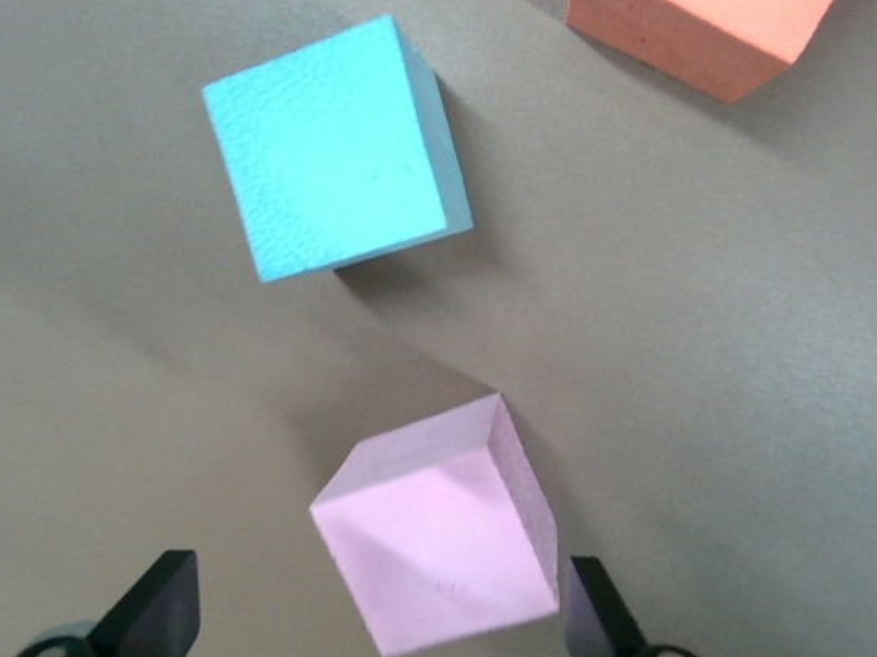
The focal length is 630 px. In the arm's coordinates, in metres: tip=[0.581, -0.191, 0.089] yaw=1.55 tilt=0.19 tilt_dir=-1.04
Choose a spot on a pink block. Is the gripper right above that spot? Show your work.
Pink block: pixel (434, 518)
Where the gripper would land: (407, 528)
Offset right in the picture ≈ 0.008 m
Offset up in the picture ≈ 0.004 m
Picture right, in the arm's axes = (cos(yaw), sin(yaw)) = (cos(1.55), sin(1.55)) = (0.021, 1.000)
Picture up, in the arm's axes = (-sin(yaw), cos(yaw)) = (-1.000, 0.021)
Move = offset right * picture right + offset up * picture up = 0.008 * (0.021, 1.000) + 0.004 * (-1.000, 0.021) = (-0.004, 0.008) m
Target = tip + move = (0.581, -0.191) + (-0.004, 0.008) = (0.577, -0.183) m
Length of the move = sqrt((-0.004)^2 + 0.008^2) = 0.009 m
Lined up (within 0.02 m)? 0.009 < 0.02, so yes
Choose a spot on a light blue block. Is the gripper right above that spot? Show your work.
Light blue block: pixel (332, 133)
Where the gripper would land: (407, 528)
Offset right in the picture ≈ -0.017 m
Offset up in the picture ≈ 0.120 m
Picture right, in the arm's axes = (cos(yaw), sin(yaw)) = (cos(1.55), sin(1.55)) = (0.021, 1.000)
Picture up, in the arm's axes = (-sin(yaw), cos(yaw)) = (-1.000, 0.021)
Move = offset right * picture right + offset up * picture up = -0.017 * (0.021, 1.000) + 0.120 * (-1.000, 0.021) = (-0.120, -0.014) m
Target = tip + move = (0.581, -0.191) + (-0.120, -0.014) = (0.461, -0.205) m
Length of the move = sqrt((-0.120)^2 + (-0.014)^2) = 0.121 m
Lined up (within 0.02 m)? 0.121 >= 0.02, so no
